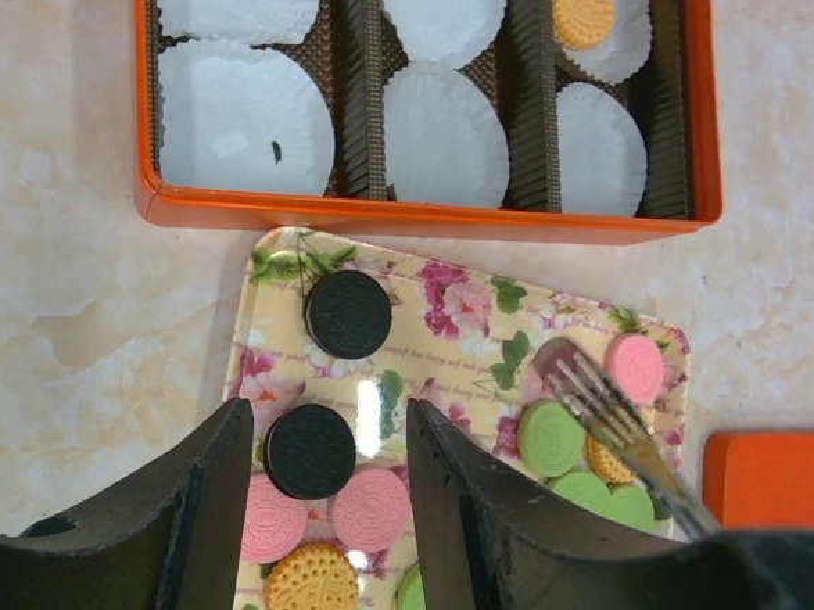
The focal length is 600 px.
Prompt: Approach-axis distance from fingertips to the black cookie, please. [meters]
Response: 0.063 meters

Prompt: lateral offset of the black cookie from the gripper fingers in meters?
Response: left by 0.008 meters

